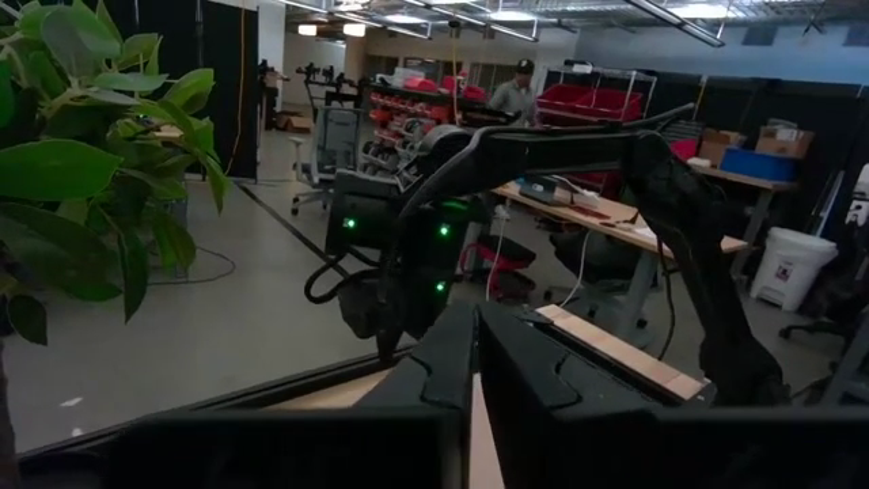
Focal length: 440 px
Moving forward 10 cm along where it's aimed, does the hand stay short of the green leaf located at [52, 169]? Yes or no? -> no
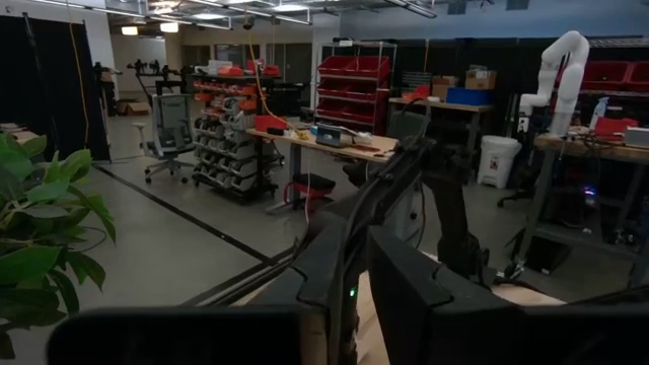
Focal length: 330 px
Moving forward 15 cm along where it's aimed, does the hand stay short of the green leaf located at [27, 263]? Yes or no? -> no
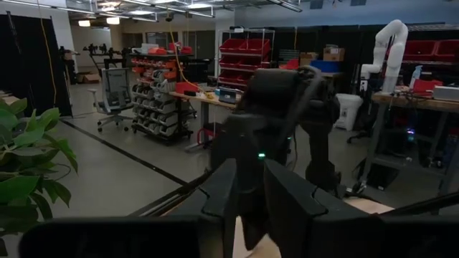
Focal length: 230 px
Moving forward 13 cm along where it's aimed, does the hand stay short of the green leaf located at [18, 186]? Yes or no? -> no
